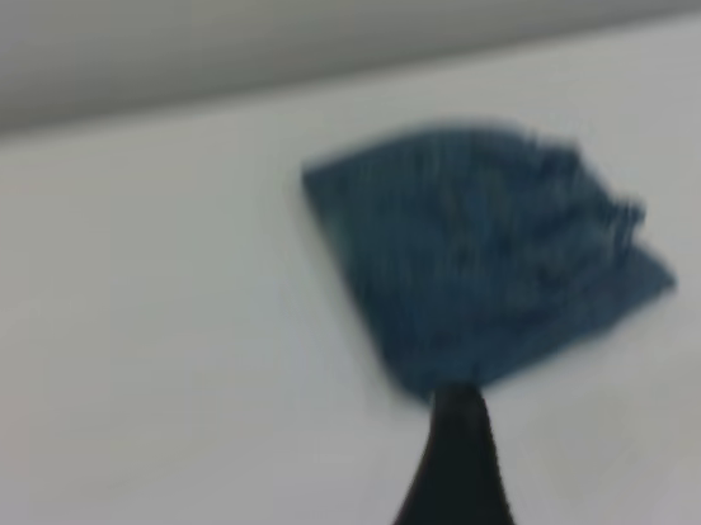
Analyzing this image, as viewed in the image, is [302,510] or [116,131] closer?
[302,510]

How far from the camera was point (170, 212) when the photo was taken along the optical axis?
66.1 cm

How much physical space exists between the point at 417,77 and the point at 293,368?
0.360 meters

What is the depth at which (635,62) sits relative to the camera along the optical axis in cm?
82.9

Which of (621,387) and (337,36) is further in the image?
(337,36)

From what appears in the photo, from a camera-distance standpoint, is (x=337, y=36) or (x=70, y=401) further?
(x=337, y=36)

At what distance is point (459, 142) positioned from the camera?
69.9cm

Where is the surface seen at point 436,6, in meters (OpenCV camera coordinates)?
(0.090, -0.270, 0.823)

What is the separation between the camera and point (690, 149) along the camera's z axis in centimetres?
74.8

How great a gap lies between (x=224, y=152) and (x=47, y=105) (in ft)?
0.626

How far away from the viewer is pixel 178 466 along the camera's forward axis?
0.529 m

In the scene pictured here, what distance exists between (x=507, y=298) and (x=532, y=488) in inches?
5.80

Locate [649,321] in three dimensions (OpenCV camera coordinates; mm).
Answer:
(230, 45, 598)

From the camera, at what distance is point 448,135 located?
703 mm

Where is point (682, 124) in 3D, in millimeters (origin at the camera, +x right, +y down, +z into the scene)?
(328, -136, 770)

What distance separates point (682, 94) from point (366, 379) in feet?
1.562

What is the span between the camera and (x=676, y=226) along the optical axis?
678 millimetres

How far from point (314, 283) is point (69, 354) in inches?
7.47

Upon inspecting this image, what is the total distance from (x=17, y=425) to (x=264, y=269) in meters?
0.211

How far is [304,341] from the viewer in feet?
1.944

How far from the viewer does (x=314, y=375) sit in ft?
1.890
